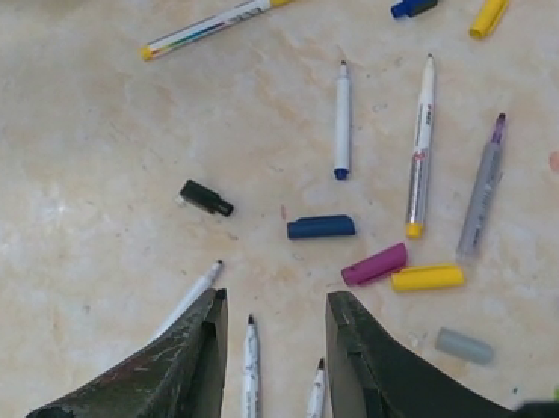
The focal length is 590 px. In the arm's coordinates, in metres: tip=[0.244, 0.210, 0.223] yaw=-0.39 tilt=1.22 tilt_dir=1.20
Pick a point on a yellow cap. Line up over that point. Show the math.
Yellow cap: pixel (491, 12)
Spot straight below the gripper: (297, 377)
Error right in the image ~ 0.133 m
Error up in the image ~ 0.242 m
Image right, in the arm's axes = (cos(yaw), sin(yaw)) = (cos(-0.39), sin(-0.39)) = (0.925, -0.380)
Image up, in the arm's axes = (-sin(yaw), cos(yaw)) = (0.380, 0.925)
Move = error right * image right + error up * image up = 0.133 * (0.925, -0.380) + 0.242 * (0.380, 0.925) = (0.215, 0.173) m
Target = tip + move = (0.244, 0.210) + (0.215, 0.173) = (0.459, 0.383) m
Length of the move = sqrt(0.215**2 + 0.173**2) = 0.276 m
Lined up before moving (within 0.02 m)? 0.276 >= 0.02, so no
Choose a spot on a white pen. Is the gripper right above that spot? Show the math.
White pen: pixel (426, 95)
Spot straight below the gripper: (297, 377)
Error right in the image ~ 0.085 m
Error up in the image ~ 0.180 m
Image right, in the arm's axes = (cos(yaw), sin(yaw)) = (cos(-0.39), sin(-0.39)) = (0.925, -0.380)
Image up, in the arm's axes = (-sin(yaw), cos(yaw)) = (0.380, 0.925)
Move = error right * image right + error up * image up = 0.085 * (0.925, -0.380) + 0.180 * (0.380, 0.925) = (0.147, 0.134) m
Target = tip + move = (0.244, 0.210) + (0.147, 0.134) = (0.391, 0.344) m
Length of the move = sqrt(0.147**2 + 0.134**2) = 0.199 m
Lined up (within 0.02 m)? 0.199 >= 0.02, so no
